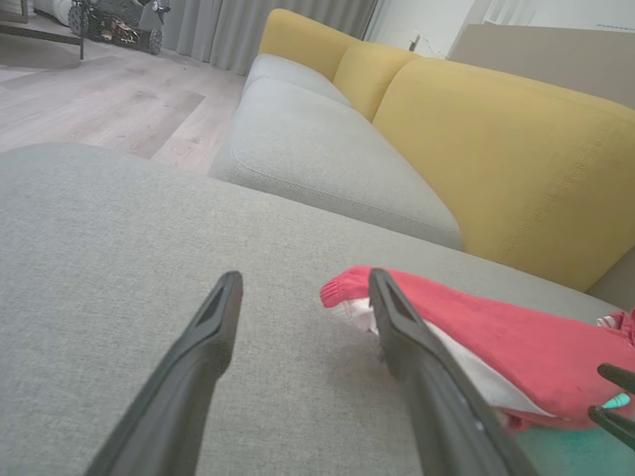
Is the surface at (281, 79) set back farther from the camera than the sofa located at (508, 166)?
Yep.

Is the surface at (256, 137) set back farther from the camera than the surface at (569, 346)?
Yep.

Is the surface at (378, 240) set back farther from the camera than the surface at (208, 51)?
Nope.

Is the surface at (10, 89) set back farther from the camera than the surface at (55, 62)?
Nope.

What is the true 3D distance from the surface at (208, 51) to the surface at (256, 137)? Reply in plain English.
Somewhere around 320.4 centimetres.

